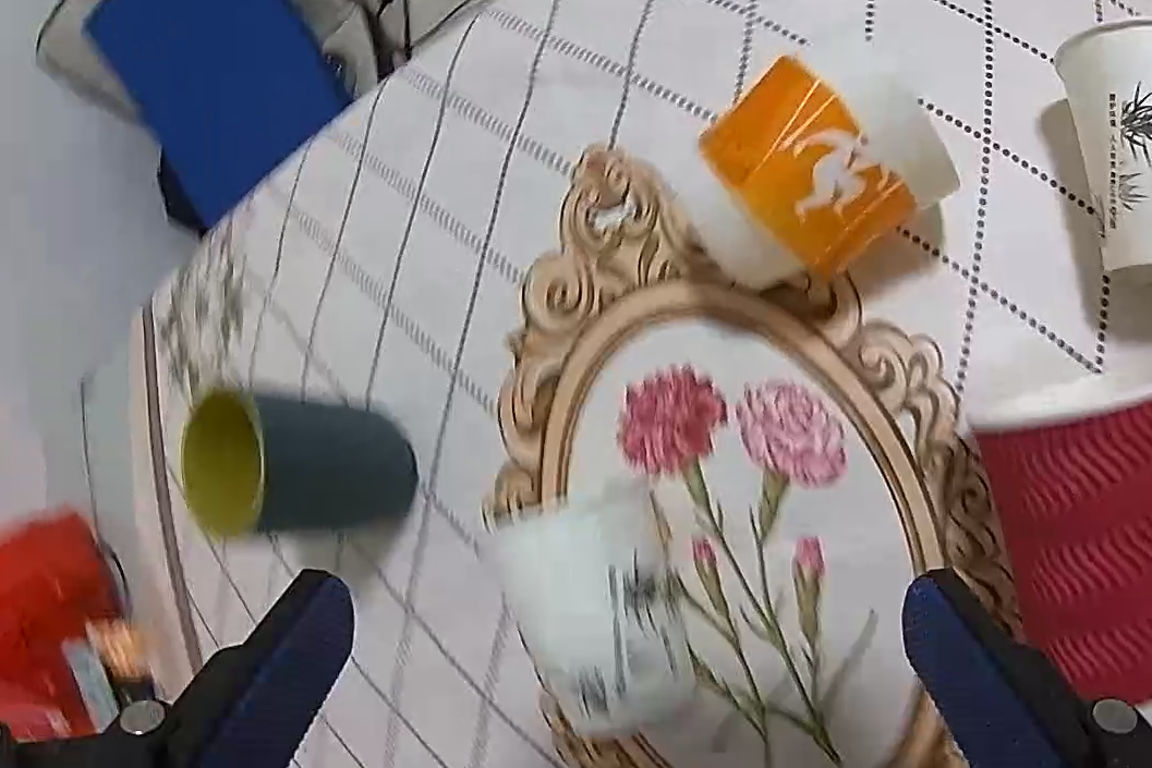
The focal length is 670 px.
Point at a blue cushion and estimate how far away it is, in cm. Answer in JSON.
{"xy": [208, 41], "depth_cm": 70.2}
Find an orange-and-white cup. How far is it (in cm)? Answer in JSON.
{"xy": [824, 167], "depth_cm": 20.6}
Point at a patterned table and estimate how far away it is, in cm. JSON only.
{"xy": [426, 248], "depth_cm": 35.3}
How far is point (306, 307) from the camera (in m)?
0.39
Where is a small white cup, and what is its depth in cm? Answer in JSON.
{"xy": [595, 613], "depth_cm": 22.8}
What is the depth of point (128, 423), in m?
0.48
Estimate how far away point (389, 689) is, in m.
0.33
